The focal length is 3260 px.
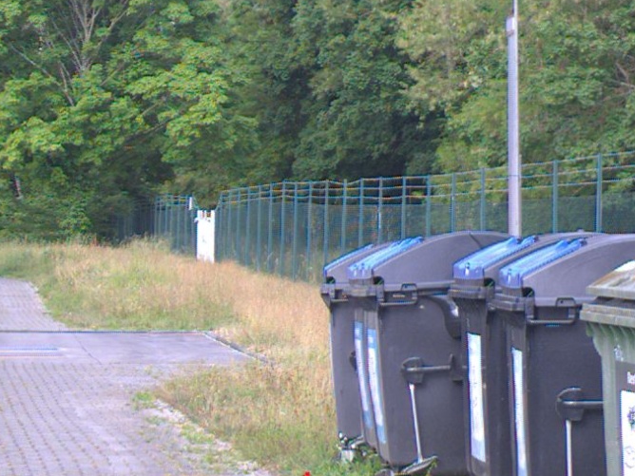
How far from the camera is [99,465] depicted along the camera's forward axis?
21947 mm

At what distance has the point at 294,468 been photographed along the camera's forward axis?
70.2 feet

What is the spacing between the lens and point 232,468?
21.8 metres

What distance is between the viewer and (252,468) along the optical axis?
21.6m

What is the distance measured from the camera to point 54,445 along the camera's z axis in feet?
78.3

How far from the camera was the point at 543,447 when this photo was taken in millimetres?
14588
